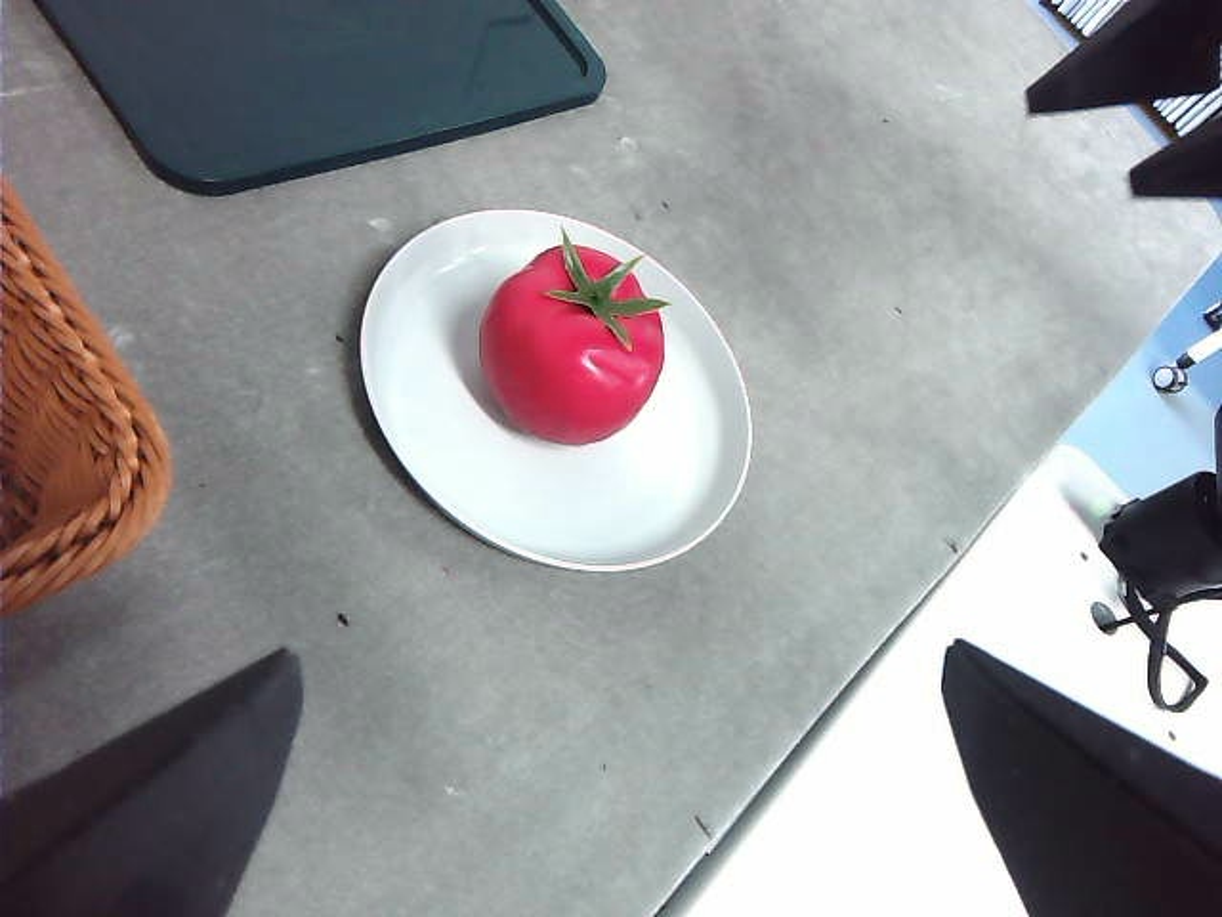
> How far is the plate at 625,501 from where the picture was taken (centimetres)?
around 39.2 centimetres
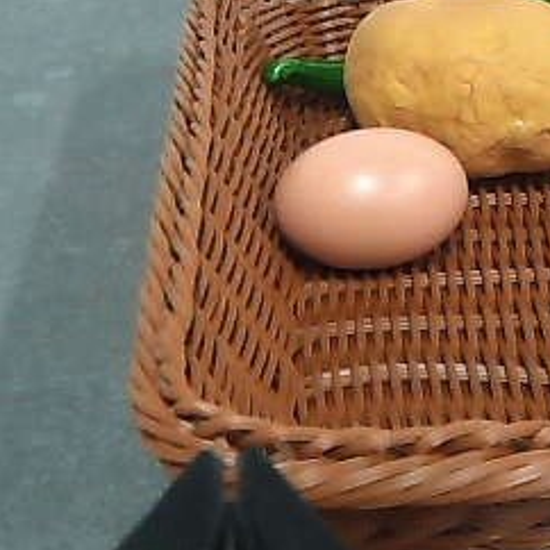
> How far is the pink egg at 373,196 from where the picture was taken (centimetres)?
around 30.4 centimetres
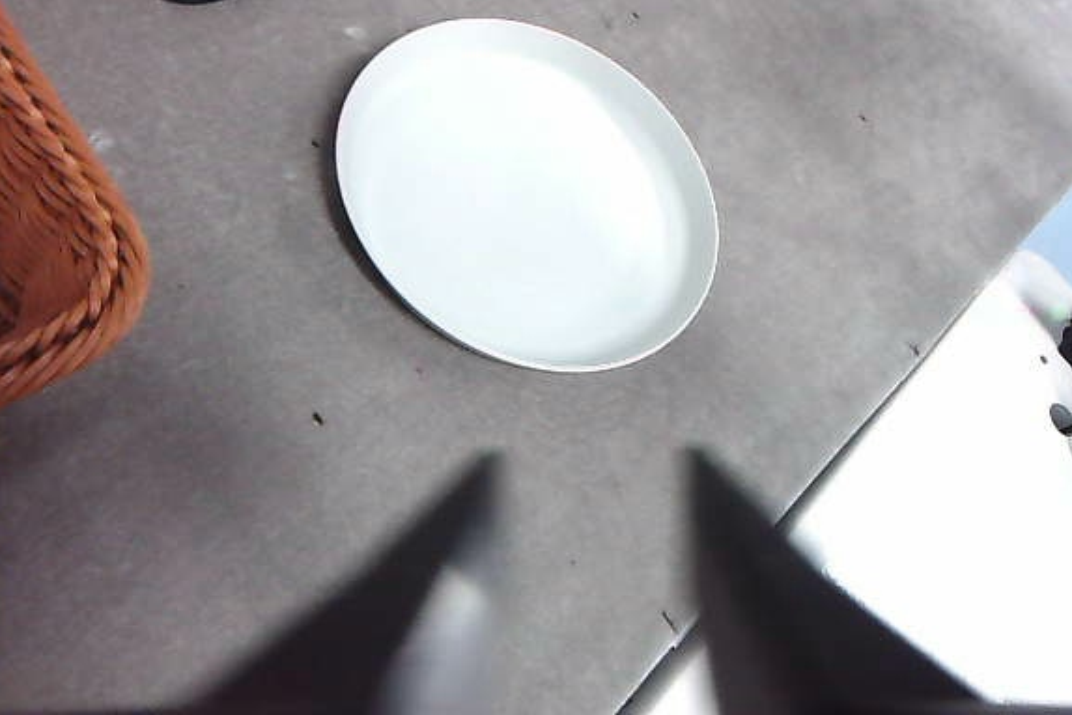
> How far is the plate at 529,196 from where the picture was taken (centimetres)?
around 40.2 centimetres
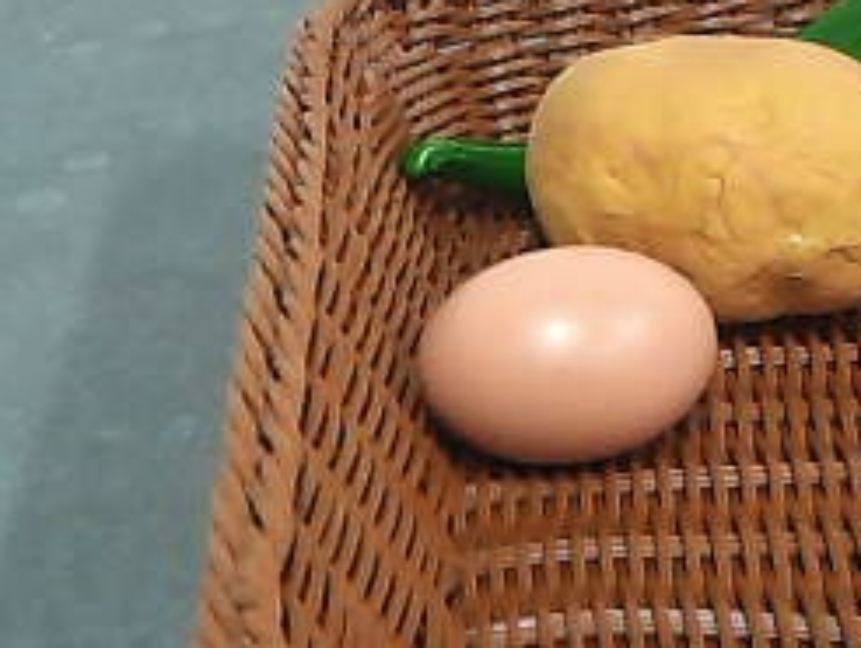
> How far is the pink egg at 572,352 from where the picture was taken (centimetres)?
around 30.4 centimetres
